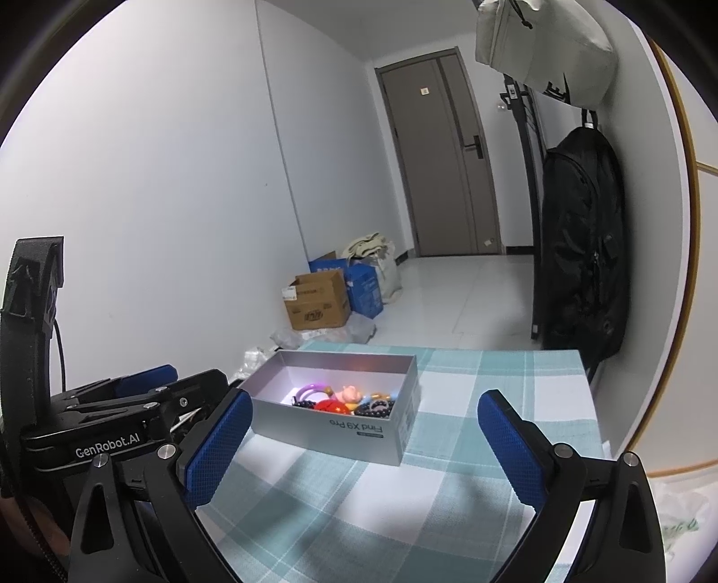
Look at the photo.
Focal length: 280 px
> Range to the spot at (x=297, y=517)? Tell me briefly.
18 centimetres.
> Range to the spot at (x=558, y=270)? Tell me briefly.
38 centimetres.
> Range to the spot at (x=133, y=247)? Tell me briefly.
68 centimetres.
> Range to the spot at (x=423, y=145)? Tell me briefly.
214 centimetres.
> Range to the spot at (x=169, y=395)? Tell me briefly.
11 centimetres.
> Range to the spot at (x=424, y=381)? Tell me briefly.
33 centimetres.
